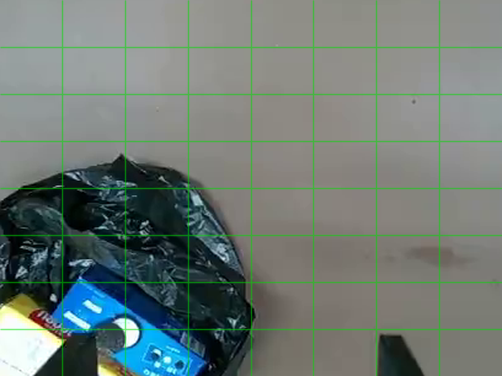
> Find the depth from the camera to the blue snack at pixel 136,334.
approximately 54.8 cm
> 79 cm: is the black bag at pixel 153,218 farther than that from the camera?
no
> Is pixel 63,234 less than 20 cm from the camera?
no
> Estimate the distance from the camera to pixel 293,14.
approximately 54.2 cm
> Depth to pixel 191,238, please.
approximately 51.3 cm
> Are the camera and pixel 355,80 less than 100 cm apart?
yes
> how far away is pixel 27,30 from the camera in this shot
approximately 54.5 cm
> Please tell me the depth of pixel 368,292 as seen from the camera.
approximately 59.4 cm
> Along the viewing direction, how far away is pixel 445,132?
approximately 56.3 cm
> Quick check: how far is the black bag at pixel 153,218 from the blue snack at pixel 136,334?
approximately 14.9 cm
